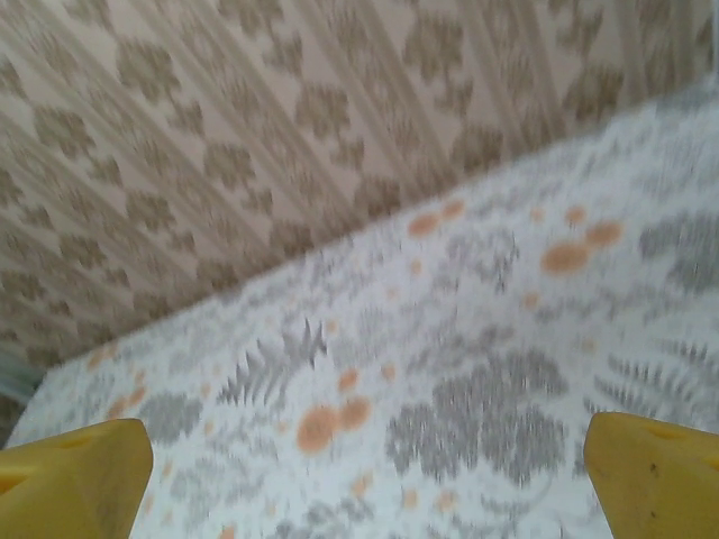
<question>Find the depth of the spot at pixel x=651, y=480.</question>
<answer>7.5 centimeters</answer>
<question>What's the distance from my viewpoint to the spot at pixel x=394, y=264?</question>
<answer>51.6 centimeters</answer>
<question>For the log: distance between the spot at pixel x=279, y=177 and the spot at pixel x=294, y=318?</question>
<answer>18.2 centimeters</answer>
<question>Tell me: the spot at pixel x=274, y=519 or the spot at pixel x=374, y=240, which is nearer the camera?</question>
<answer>The spot at pixel x=274, y=519</answer>
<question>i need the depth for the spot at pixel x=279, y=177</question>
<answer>56.8 centimeters</answer>
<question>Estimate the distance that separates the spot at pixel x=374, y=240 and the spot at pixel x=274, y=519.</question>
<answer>33.0 centimeters</answer>
